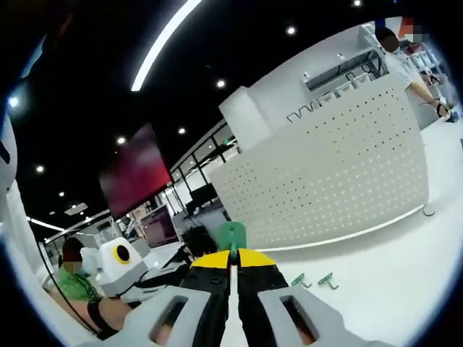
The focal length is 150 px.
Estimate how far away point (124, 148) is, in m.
0.69
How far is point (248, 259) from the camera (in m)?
0.09
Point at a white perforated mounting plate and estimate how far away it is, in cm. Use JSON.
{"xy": [328, 178], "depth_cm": 34.2}
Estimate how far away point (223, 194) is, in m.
0.58
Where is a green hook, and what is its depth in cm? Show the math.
Position in the image: (233, 236)
Endpoints: (216, 240), (246, 240)
Size in the image = 246 - 216 = 30 px
Physical size: about 2.7 cm
Depth = focal length * physical size / size in the image = 150 * 2.7 / 30 = 13.5 cm
